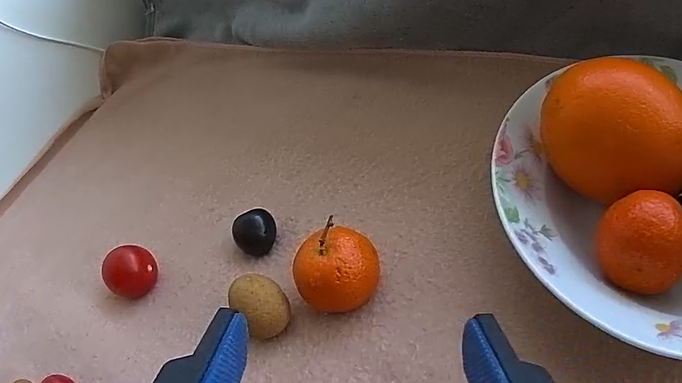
Which way does the brown fruit at (259, 304) slide in the picture if it's pulled toward the red tomato at (129, 270), right or left? -> left
If sunlight bounced off a mirror at the red tomato at (129, 270) and landed on the brown fruit at (259, 304), which way in the frame would the reflected light travel, right or left? -> right
Which way would a fan aimed from the small mandarin at (641, 241) at the dark plum push the air, left or right as seen by the camera? -> left
Hooking the floral plate at (525, 180) and towing it leftward across the picture would take it which way, toward the centre or away from the centre? -> toward the centre
Suppose a fan blew on the small mandarin at (641, 241) from the side that faces the centre of the picture. Which way would it get pushed, right or left? -> right
